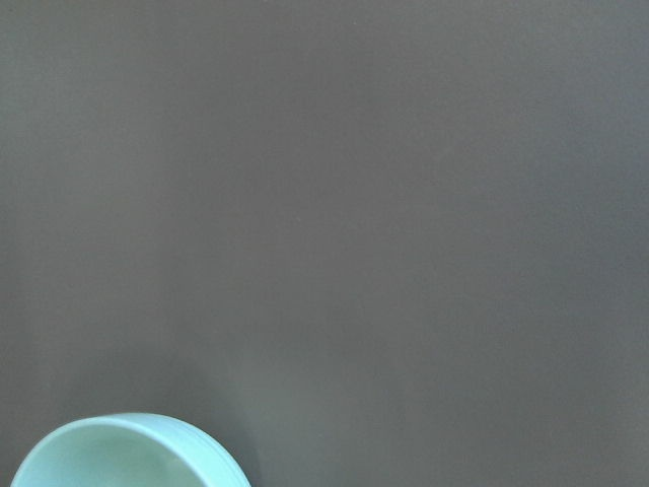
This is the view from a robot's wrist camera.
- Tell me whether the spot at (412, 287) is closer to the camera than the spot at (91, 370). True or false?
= True
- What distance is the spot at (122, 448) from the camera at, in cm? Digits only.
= 24.9
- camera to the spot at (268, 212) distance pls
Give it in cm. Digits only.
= 24.6
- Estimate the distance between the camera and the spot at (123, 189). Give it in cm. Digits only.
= 27.3
